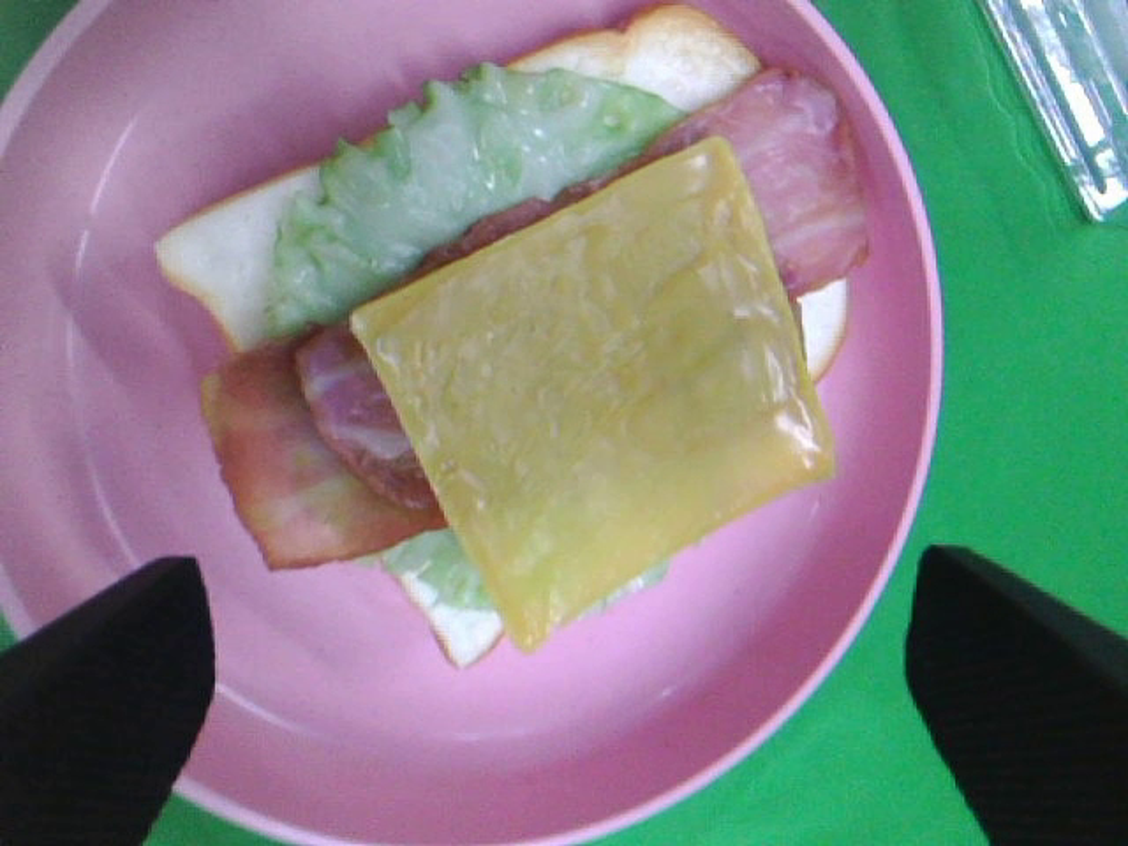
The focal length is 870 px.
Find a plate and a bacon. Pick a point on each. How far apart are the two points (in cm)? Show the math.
Plate: pixel (154, 106), depth ≈ 16.9 cm
Bacon: pixel (307, 512), depth ≈ 16.6 cm
Difference in the image plane ≈ 8.3 cm
Depth difference = 16.9 − 16.6 = 0.3 cm
Distance = √(difference in the image plane² + depth difference²) = √(8.3² + 0.3²) = 8.3 cm
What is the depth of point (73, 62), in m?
0.149
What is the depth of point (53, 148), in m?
0.154
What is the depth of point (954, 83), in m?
0.244
